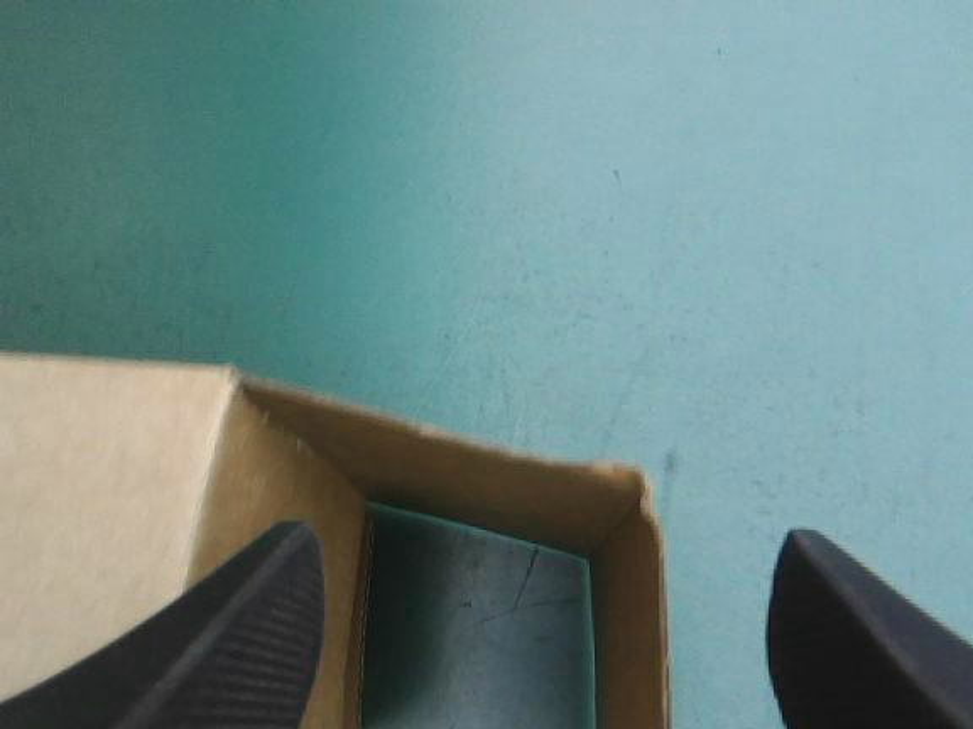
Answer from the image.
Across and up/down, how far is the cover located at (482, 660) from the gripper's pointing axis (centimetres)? Left: 2.6 cm, then down: 17.1 cm
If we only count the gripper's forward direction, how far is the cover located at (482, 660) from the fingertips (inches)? 7.3 in
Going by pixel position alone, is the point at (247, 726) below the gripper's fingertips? Yes
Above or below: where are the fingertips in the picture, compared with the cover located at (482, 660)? Above
